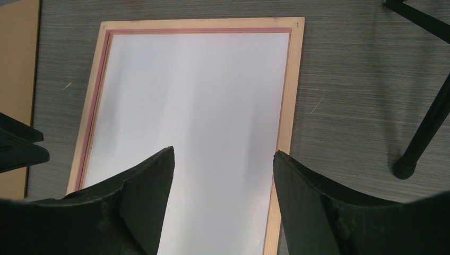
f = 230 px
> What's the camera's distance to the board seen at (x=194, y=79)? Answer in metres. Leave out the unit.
0.351
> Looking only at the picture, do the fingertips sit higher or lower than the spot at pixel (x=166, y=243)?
higher
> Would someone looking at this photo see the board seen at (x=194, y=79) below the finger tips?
no
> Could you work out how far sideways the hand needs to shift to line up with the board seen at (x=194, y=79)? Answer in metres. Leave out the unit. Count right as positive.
-0.046
